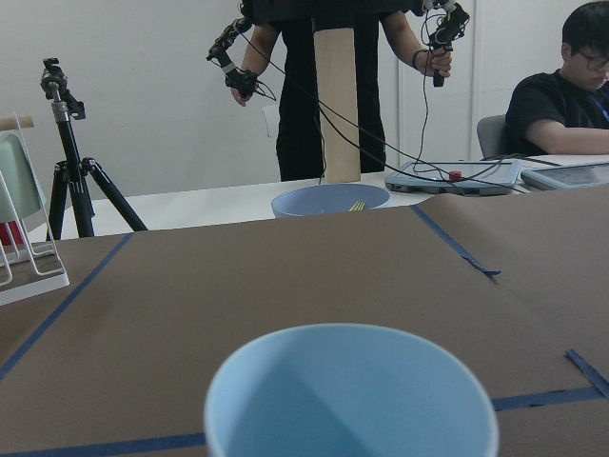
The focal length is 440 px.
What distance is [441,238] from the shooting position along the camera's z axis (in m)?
0.509

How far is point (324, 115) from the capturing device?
1.161 meters

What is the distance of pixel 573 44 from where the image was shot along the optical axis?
138.3 cm

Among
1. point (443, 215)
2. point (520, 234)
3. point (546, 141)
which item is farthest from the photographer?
point (546, 141)

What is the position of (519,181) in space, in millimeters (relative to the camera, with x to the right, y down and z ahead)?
(507, -118, 1048)

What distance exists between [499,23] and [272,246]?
238.9 cm

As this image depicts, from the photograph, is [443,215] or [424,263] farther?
[443,215]

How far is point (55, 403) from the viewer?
294 mm

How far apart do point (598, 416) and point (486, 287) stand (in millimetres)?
157

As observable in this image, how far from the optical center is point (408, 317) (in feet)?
1.169

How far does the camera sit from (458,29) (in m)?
1.162

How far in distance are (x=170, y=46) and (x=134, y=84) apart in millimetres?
273

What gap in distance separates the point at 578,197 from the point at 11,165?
2.269ft

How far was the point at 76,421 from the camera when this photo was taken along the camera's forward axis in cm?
27.7

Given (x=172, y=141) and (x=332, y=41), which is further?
(x=172, y=141)

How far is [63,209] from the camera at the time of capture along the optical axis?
2.552 ft

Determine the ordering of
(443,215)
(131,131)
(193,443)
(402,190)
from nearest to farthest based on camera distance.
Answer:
(193,443), (443,215), (402,190), (131,131)

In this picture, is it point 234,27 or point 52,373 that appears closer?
point 52,373

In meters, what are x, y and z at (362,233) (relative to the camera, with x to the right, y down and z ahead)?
(0.070, 0.003, 0.543)

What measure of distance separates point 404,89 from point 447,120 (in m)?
0.307

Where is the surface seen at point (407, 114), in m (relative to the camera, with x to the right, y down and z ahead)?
(0.573, -0.649, 2.471)

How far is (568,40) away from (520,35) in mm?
1123

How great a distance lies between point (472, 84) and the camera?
2440 mm
